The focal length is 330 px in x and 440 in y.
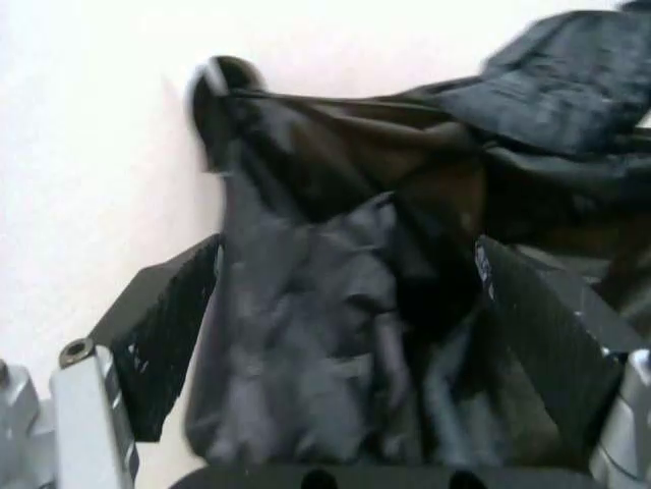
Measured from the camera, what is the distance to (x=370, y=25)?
0.266m

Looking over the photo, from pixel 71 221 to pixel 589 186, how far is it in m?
0.338

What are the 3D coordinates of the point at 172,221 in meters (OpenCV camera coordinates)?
(-0.117, -0.015, 0.258)

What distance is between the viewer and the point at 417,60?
280mm

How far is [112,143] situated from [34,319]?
0.383 feet

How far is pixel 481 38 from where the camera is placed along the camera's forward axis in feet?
0.948

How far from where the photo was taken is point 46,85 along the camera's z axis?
8.77 inches

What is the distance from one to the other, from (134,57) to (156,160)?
0.180 feet

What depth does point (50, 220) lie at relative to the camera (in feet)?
0.779

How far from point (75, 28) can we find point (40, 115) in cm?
5.1

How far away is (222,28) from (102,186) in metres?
0.125

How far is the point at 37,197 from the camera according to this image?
233mm

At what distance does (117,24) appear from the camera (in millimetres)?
227

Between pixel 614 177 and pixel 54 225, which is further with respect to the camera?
pixel 54 225

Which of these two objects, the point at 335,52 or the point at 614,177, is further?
the point at 335,52

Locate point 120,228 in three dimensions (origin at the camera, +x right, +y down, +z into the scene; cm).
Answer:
(-15.3, -1.1, 25.0)

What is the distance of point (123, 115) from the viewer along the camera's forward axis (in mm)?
237

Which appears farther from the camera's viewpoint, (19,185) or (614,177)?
(19,185)

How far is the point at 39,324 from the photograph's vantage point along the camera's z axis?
0.248 meters

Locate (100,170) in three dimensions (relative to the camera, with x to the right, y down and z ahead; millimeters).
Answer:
(-162, -42, 240)

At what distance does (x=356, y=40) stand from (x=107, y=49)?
18.3 centimetres
